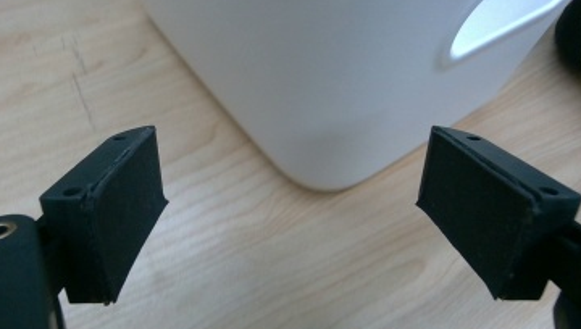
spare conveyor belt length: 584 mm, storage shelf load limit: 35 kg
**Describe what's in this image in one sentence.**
A black two-fingered gripper is open above a light wood-grain surface, with a white rounded-corner container in front of it and a dark object partly visible at the top right.

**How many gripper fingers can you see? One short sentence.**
Two gripper fingers are visible.

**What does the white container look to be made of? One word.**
Plastic

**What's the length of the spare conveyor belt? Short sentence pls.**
The spare conveyor belt is 584 mm long.

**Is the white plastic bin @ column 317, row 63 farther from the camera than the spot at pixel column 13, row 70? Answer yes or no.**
no

